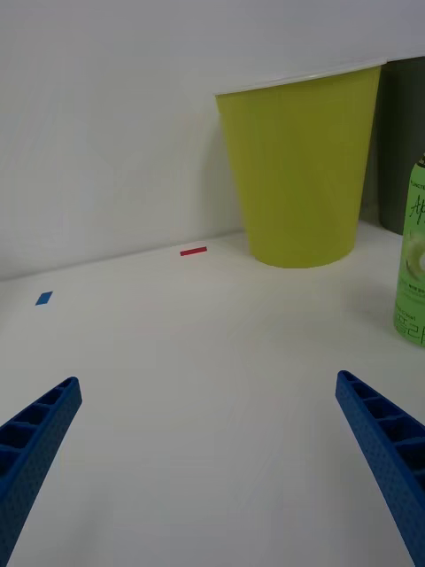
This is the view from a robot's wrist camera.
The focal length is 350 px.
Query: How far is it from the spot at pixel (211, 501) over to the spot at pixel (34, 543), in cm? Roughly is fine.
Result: About 12 cm.
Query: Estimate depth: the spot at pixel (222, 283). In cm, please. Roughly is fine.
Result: About 48 cm.
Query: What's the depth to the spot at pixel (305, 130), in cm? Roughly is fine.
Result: About 38 cm.
